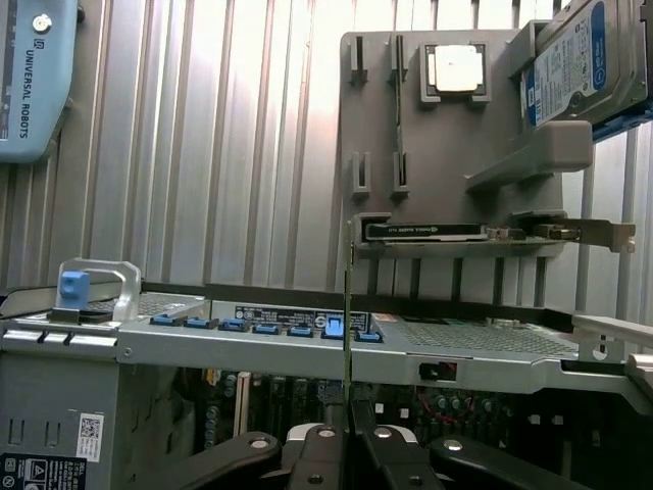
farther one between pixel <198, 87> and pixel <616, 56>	Pixel <198, 87>.
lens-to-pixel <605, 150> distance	0.387 m.
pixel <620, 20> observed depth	0.246 m.
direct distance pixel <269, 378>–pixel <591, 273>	0.322 m.
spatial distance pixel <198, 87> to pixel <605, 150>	0.402 m.
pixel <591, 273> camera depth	0.385 m.
